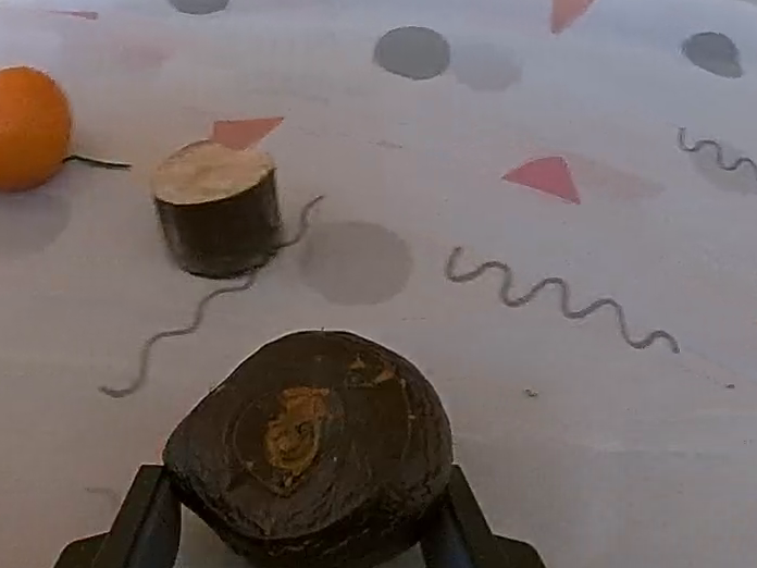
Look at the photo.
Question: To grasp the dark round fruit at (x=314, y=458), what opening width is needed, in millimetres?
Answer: 44

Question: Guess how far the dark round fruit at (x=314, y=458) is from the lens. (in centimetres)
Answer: 10.6

